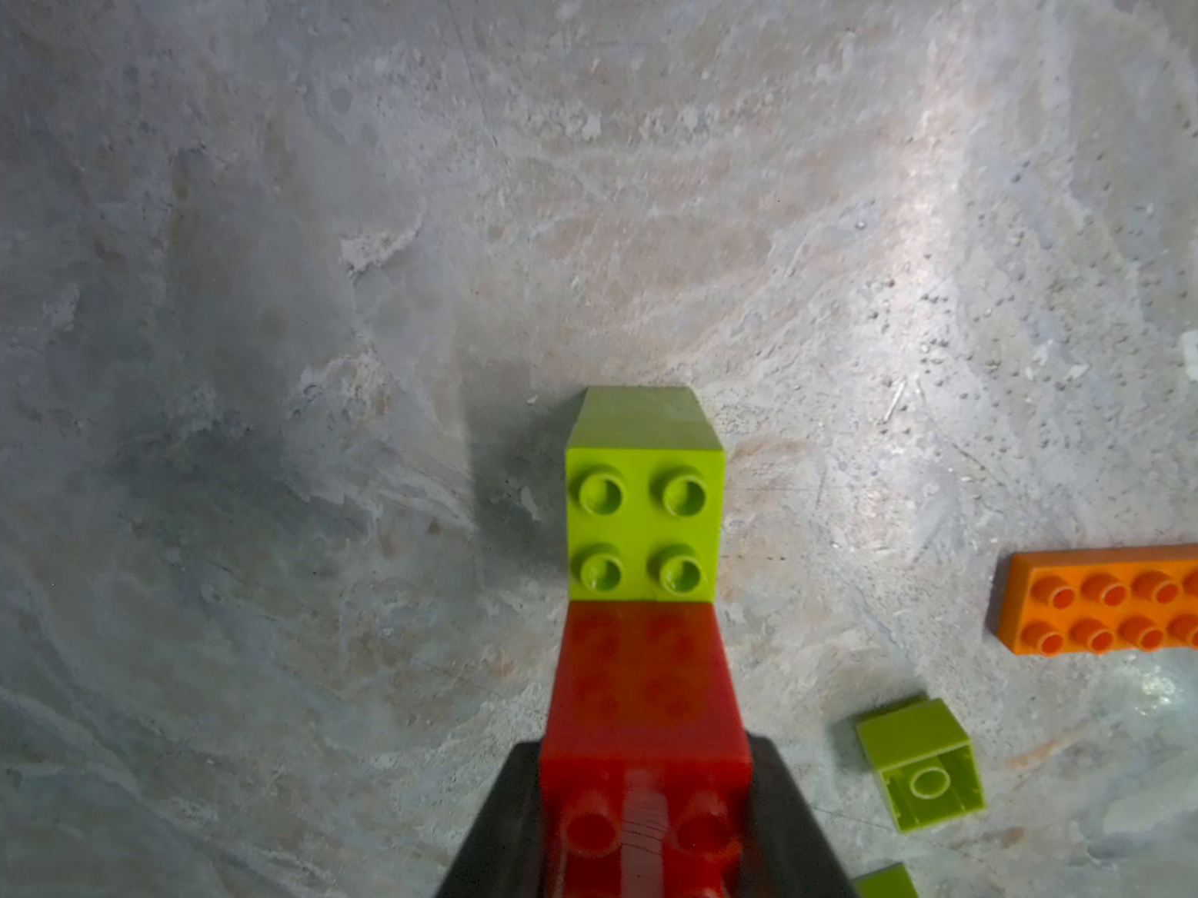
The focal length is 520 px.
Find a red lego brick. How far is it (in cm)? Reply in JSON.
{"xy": [643, 757], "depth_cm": 7.8}
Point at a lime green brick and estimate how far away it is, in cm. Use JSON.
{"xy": [916, 741], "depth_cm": 17.9}
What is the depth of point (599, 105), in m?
0.13
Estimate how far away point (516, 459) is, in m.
0.16
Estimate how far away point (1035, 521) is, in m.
0.17
